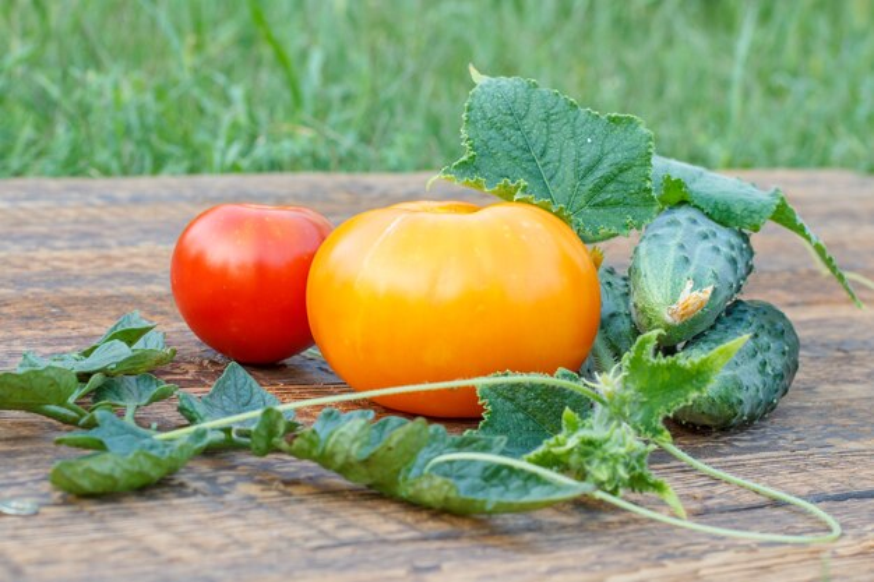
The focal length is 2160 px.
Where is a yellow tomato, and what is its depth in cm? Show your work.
Pixel: (450, 299)
Edges: (307, 310), (598, 288)
Size in pixels = √((598 − 307)² + (310 − 288)²) = 292 px
Physical size ≈ 9.9 cm
Depth = focal length × physical size / size in pixels = 2160 × 9.9 / 292 = 73.2 cm
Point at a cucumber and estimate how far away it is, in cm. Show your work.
Pixel: (686, 272)
Edges: (647, 331), (716, 224)
Size in pixels = √((716 − 647)² + (331 − 224)²) = 127 px
Physical size ≈ 4.4 cm
Depth = focal length × physical size / size in pixels = 2160 × 4.4 / 127 = 74.8 cm
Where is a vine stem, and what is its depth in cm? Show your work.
Pixel: (390, 391)
Edges: (155, 437), (595, 391)
Size in pixels = √((595 − 155)² + (437 − 391)²) = 442 px
Physical size ≈ 13.7 cm
Depth = focal length × physical size / size in pixels = 2160 × 13.7 / 442 = 67.0 cm
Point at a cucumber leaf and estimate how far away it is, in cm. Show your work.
Pixel: (556, 157)
Edges: (464, 115), (656, 201)
Size in pixels = √((656 − 464)² + (201 − 115)²) = 210 px
Physical size ≈ 7.6 cm
Depth = focal length × physical size / size in pixels = 2160 × 7.6 / 210 = 78.2 cm
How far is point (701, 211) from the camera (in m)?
0.780
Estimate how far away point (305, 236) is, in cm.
79.8
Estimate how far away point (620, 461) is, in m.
0.648
